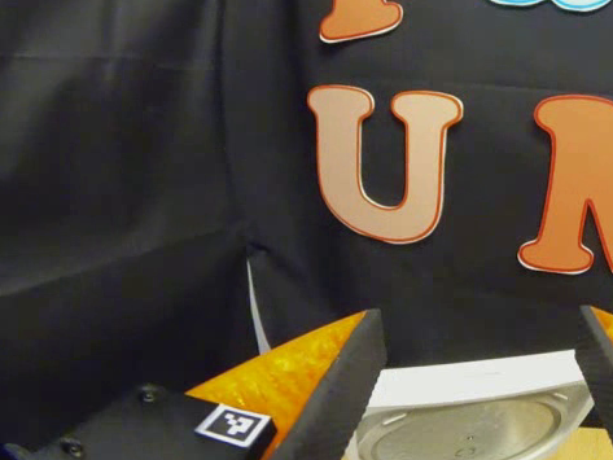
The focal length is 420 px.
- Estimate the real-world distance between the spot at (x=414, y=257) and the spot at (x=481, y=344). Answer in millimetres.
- 233 millimetres
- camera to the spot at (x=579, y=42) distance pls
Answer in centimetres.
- 44.0 centimetres
